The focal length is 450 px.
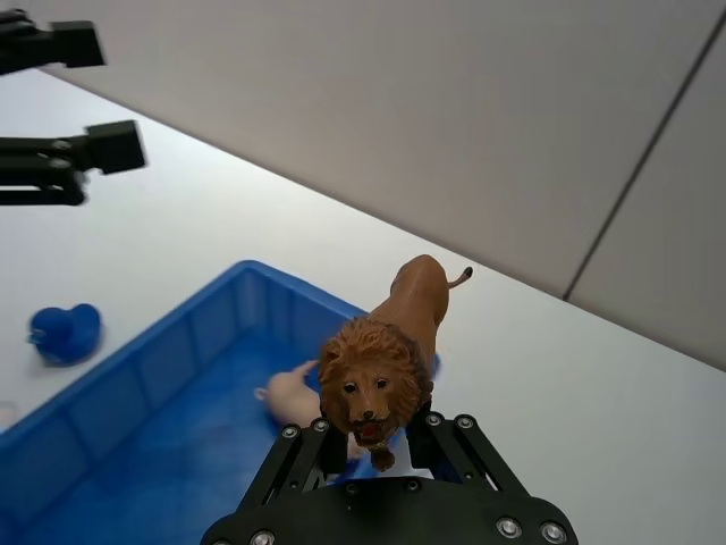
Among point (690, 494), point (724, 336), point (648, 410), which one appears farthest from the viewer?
point (724, 336)

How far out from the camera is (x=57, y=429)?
254mm

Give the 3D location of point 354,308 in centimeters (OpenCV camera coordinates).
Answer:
(-0.5, 2.7, 33.8)

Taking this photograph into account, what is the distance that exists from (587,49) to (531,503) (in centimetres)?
38.3

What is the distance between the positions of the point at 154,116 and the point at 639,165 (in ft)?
2.160

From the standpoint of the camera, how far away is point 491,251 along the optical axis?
51.2 cm

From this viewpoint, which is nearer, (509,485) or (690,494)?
(509,485)

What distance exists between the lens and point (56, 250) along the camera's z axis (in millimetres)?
451

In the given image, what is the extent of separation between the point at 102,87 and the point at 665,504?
892 millimetres

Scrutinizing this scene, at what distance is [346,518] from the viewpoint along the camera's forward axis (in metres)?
0.104

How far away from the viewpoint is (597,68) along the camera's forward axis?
36.9 centimetres

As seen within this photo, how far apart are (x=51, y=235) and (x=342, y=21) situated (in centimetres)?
37.8

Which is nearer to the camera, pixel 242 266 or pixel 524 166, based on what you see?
pixel 242 266

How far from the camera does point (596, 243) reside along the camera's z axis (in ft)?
1.461

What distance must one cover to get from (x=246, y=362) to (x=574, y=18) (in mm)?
387

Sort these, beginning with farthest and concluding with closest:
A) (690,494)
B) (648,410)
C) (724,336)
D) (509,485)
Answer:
(724,336), (648,410), (690,494), (509,485)

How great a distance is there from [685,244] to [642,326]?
0.101 metres

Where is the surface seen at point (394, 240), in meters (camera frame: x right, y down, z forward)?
(0.039, -0.038, 0.523)

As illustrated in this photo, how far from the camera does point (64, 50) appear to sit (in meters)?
0.208

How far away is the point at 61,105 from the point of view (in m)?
0.660

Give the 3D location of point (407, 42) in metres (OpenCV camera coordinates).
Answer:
(0.047, -0.228, 0.439)

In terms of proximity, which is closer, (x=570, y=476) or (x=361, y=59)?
(x=570, y=476)

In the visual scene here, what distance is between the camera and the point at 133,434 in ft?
1.013
